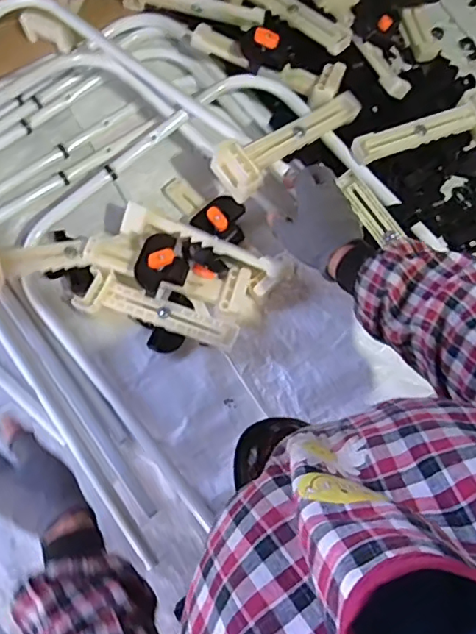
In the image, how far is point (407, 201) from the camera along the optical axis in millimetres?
675

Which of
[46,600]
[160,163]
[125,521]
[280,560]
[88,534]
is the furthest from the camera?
[160,163]

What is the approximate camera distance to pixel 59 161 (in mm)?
744

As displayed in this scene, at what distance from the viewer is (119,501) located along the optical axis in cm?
58.9

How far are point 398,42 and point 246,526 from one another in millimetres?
752

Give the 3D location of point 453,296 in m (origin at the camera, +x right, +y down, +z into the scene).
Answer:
(0.169, -0.016, 0.425)

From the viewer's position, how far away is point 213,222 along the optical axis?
2.205 feet

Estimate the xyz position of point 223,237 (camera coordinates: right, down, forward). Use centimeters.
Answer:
(-1.8, -9.9, 67.8)

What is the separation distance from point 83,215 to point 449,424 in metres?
0.57

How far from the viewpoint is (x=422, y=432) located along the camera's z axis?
265 millimetres

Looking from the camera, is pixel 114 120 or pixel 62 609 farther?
pixel 114 120

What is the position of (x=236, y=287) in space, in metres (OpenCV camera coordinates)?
(-0.002, -0.035, 0.658)

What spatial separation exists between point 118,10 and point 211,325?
486 mm

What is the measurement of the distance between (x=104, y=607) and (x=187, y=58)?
0.68 meters

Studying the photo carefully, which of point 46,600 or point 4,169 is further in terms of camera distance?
point 4,169

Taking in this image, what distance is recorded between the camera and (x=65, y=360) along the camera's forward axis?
2.132ft

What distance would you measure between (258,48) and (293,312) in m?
0.34

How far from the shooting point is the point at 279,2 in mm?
716

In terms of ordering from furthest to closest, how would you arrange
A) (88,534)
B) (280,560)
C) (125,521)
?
(125,521), (88,534), (280,560)

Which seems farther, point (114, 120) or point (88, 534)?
point (114, 120)

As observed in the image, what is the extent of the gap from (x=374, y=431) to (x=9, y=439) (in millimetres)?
383

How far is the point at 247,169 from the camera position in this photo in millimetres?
614

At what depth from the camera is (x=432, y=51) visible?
2.430 ft
